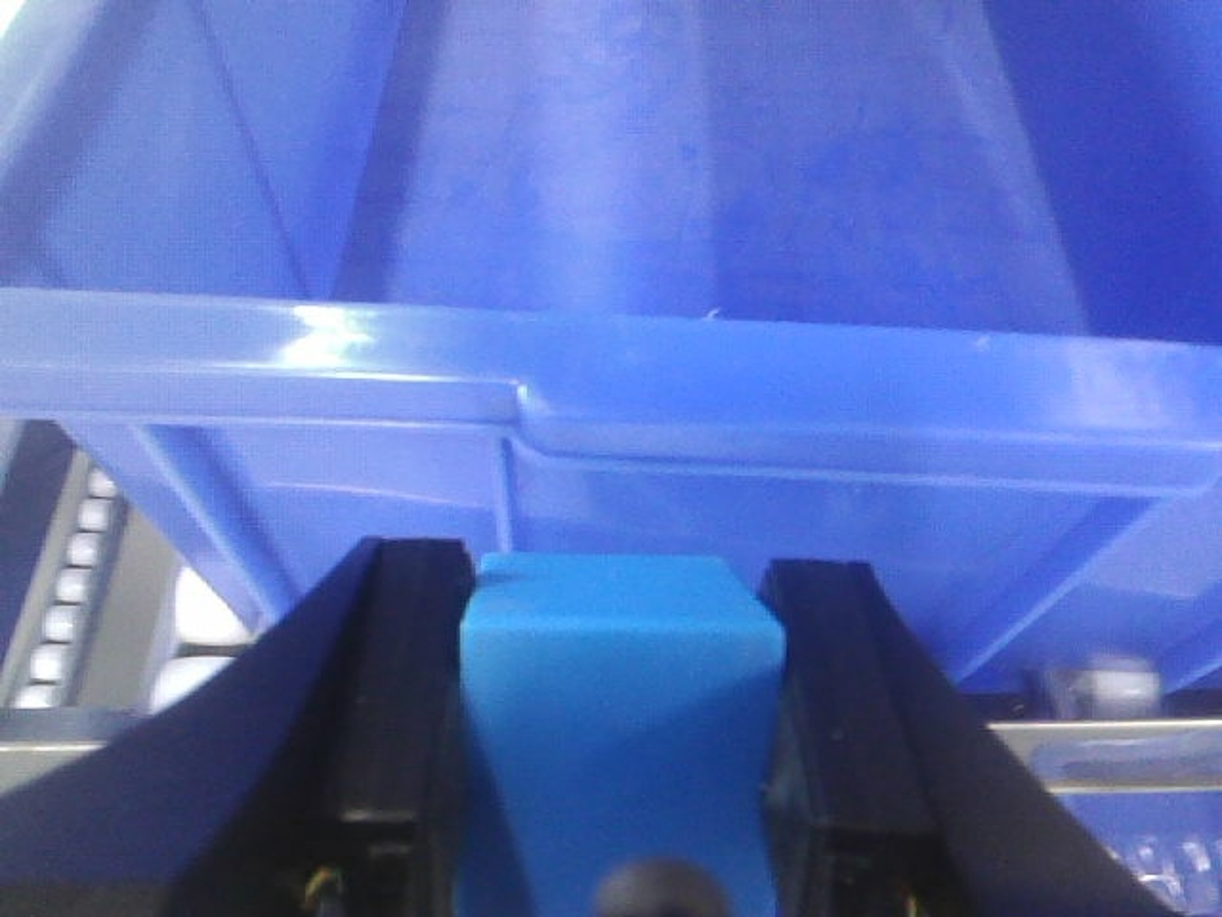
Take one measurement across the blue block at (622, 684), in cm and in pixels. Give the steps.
Physical size ≈ 3.4 cm
Edges: (621, 861), (624, 556)
Size in pixels = √((624 - 621)² + (861 - 556)²) = 305 px
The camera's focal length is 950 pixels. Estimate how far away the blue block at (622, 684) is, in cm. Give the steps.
Distance = focal length × physical size / size in pixels = 950 × 3.4 / 305 = 10.6 cm
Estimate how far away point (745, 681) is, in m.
0.097
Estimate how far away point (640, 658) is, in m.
0.097
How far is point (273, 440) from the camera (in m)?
0.197
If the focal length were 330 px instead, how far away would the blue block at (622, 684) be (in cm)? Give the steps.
Distance = focal length × physical size / size in pixels = 330 × 3.4 / 305 = 3.7 cm
